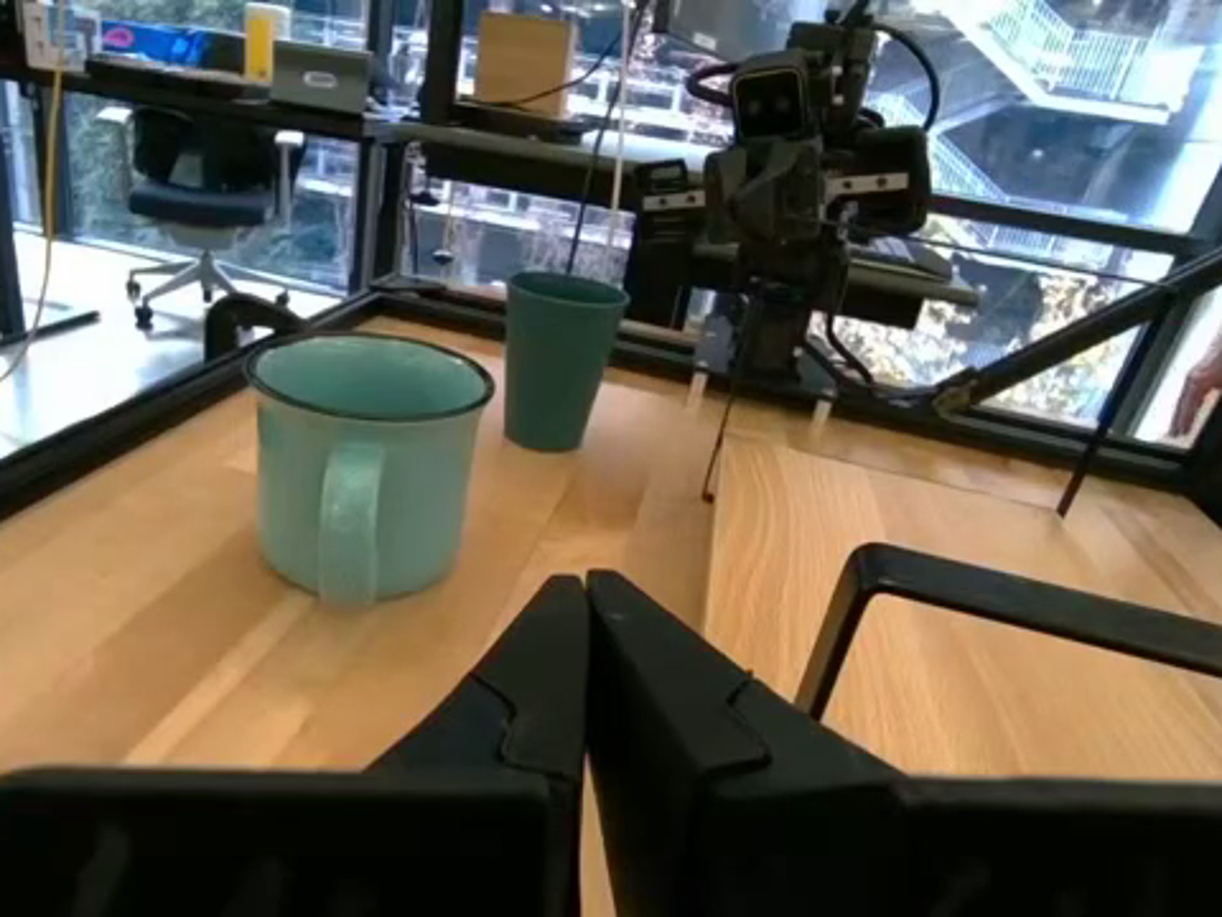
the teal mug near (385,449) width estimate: 4 inches
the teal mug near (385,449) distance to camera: 13 inches
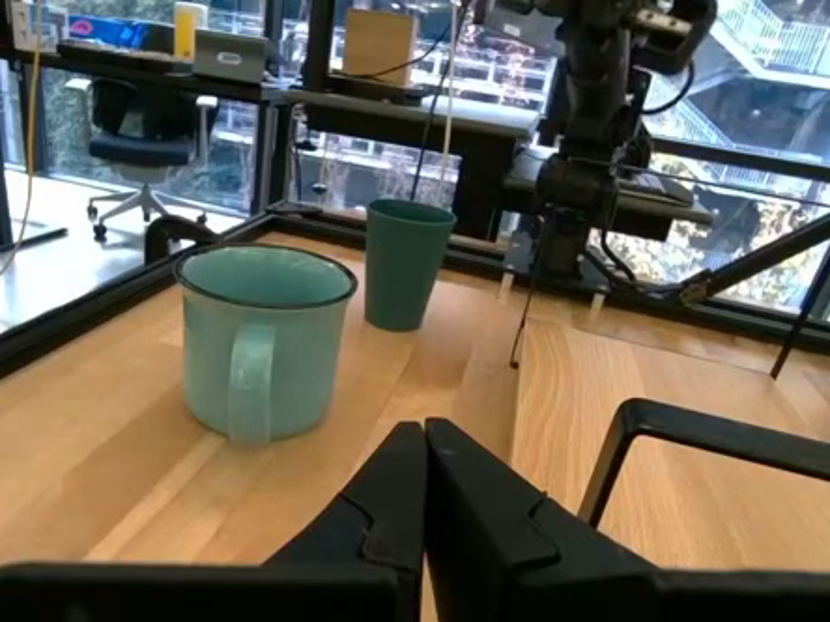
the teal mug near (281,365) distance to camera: 14 inches
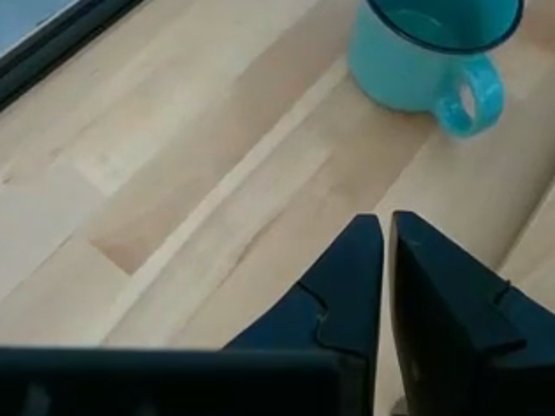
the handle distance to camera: 15 inches
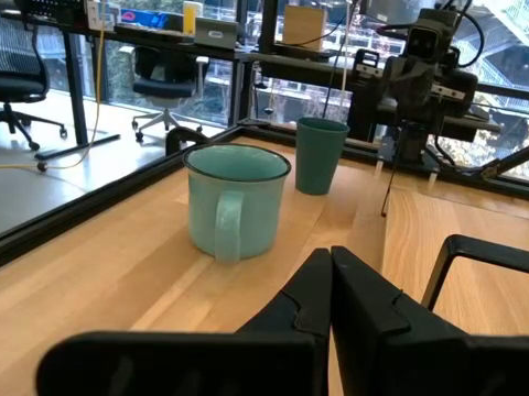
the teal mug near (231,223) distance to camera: 13 inches
